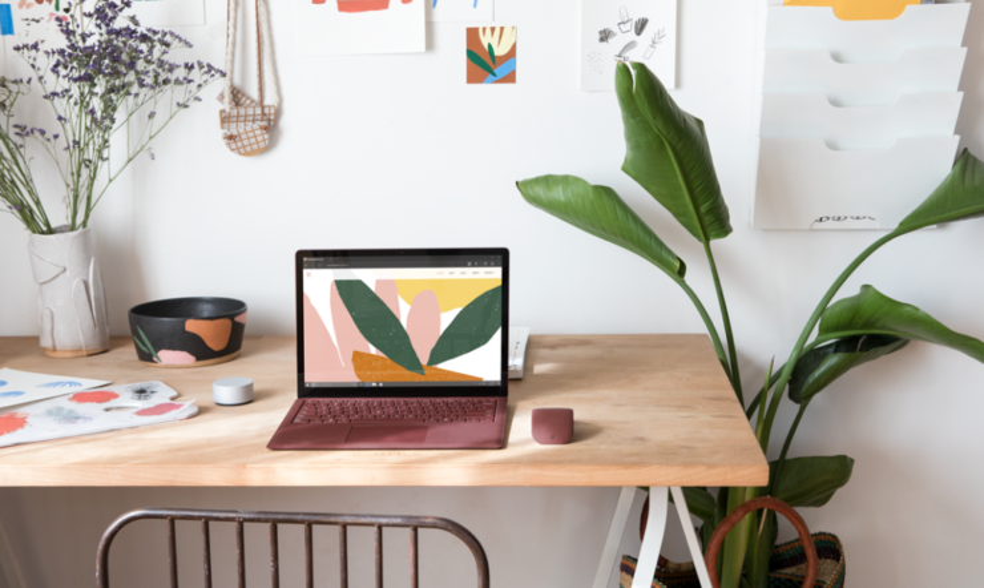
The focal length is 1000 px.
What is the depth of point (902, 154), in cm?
153.5
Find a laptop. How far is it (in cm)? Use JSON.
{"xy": [400, 350], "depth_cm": 138.6}
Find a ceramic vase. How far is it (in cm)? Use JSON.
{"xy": [69, 294], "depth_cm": 155.5}
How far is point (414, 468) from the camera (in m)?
1.19
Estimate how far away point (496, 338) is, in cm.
138.3
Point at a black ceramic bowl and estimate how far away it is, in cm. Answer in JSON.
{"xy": [188, 331], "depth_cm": 148.7}
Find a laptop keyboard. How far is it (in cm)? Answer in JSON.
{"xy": [398, 411], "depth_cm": 133.0}
